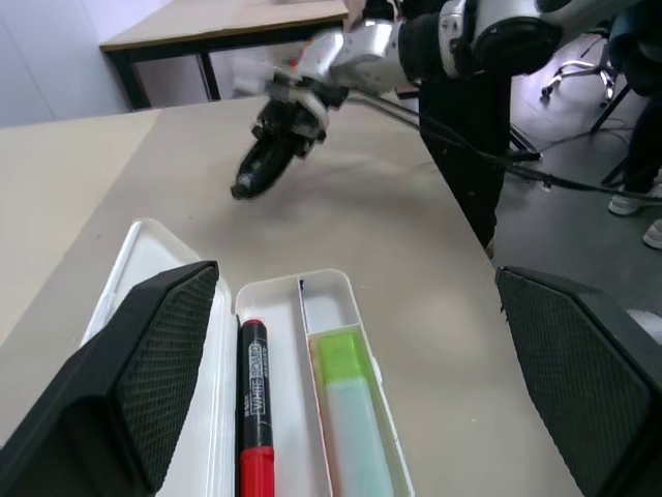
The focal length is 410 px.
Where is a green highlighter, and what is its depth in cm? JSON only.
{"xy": [364, 475], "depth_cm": 20.9}
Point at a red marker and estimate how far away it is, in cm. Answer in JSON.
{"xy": [256, 458], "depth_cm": 21.5}
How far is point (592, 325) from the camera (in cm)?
6.9
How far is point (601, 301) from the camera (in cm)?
7.3
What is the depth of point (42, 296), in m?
0.360
